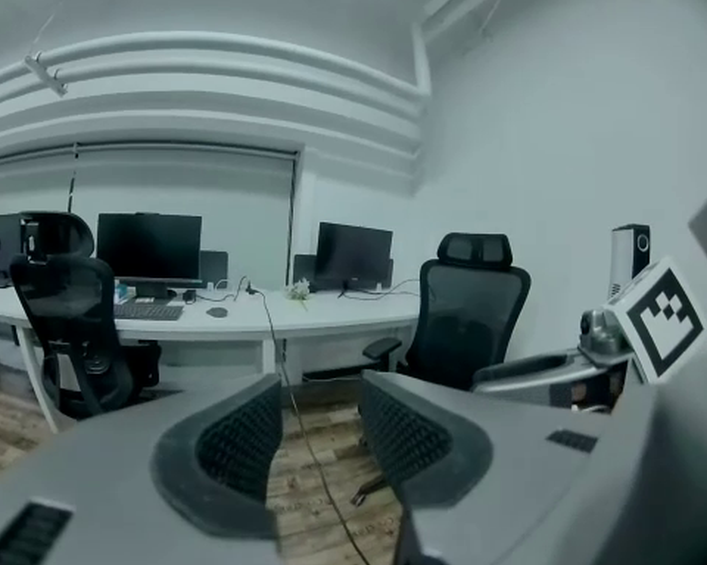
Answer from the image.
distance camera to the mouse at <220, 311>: 3 ft
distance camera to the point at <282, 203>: 5 ft
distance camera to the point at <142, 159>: 3 ft
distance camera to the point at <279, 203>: 5 ft
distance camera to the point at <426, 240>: 6 ft
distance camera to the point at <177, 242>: 3 ft
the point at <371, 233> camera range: 5 ft
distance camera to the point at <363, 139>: 5 ft
